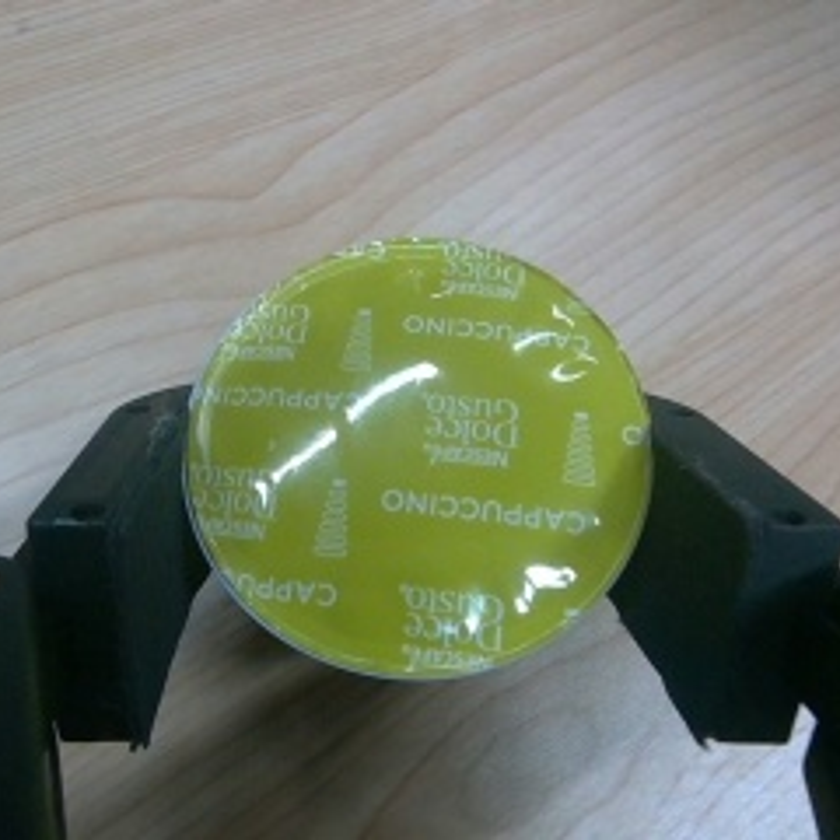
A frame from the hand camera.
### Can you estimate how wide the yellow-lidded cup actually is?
5.1 cm.

